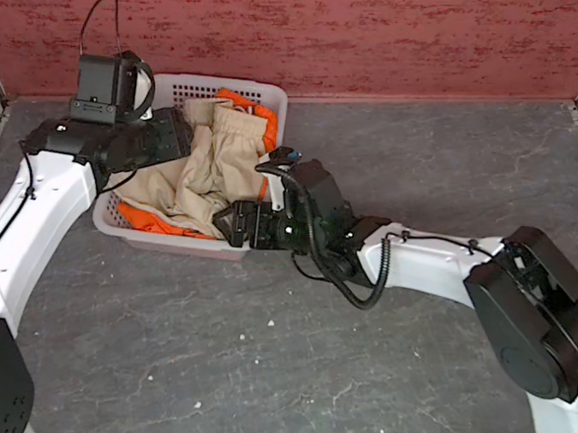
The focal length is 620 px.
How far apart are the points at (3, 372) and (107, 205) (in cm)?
51.2
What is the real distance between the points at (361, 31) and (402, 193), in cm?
30.6
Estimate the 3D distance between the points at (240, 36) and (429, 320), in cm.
59.5
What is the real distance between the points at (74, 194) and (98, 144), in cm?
5.7
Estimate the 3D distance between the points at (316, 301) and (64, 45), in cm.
66.7
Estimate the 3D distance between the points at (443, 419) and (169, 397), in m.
0.38
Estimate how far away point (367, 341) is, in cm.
92.3
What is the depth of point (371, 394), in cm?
87.3
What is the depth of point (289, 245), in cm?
84.8
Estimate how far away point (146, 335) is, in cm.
92.6
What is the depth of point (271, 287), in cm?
97.8
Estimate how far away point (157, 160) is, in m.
0.78
